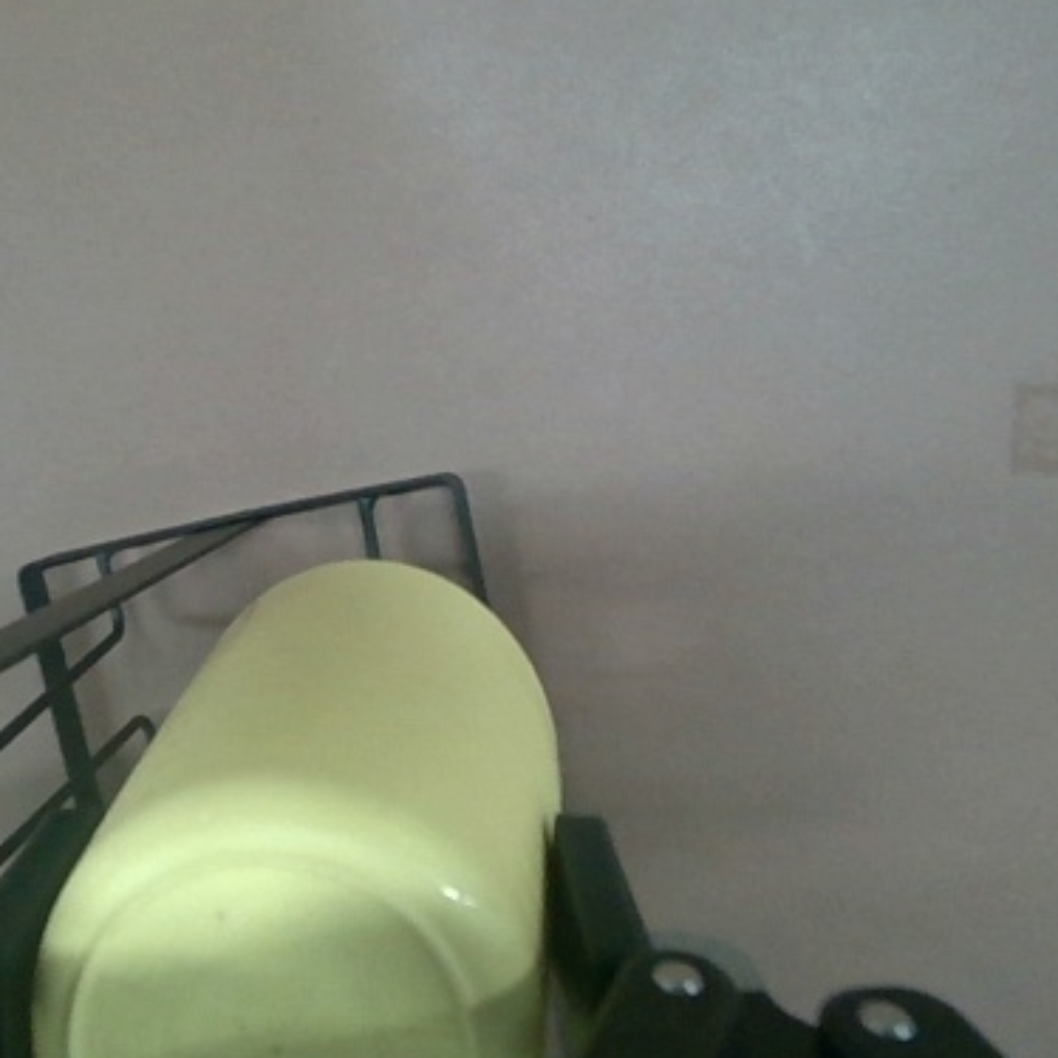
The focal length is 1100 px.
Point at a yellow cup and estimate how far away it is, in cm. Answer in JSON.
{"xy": [295, 940], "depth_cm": 11.6}
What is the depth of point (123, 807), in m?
0.129
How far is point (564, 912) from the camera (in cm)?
13.1
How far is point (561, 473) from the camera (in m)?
0.300
